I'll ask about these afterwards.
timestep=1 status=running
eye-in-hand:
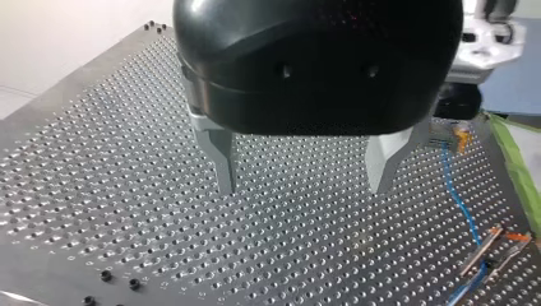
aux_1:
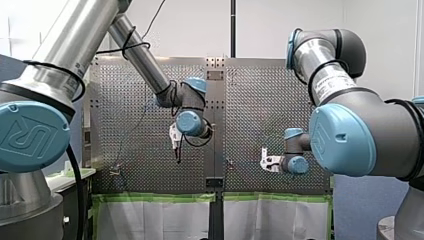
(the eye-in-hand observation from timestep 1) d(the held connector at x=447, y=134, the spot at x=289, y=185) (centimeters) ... 22.4
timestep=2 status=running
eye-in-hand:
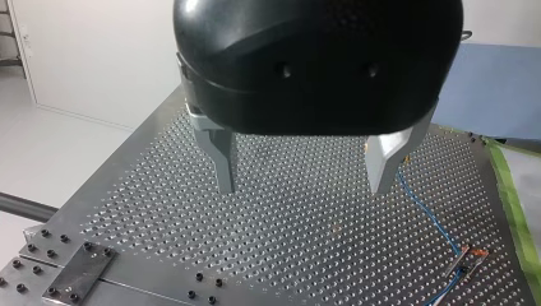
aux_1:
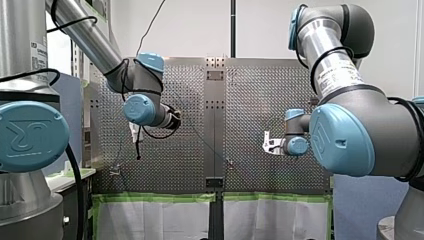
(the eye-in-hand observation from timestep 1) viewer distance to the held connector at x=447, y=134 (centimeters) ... 51.3
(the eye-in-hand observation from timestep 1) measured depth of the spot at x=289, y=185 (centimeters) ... 56.2
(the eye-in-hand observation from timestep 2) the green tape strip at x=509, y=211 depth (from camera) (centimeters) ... 82.2
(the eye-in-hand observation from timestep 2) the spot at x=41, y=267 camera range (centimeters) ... 54.0
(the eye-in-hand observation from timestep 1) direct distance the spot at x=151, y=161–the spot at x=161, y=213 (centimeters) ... 10.1
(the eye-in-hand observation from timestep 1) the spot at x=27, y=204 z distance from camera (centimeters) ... 44.2
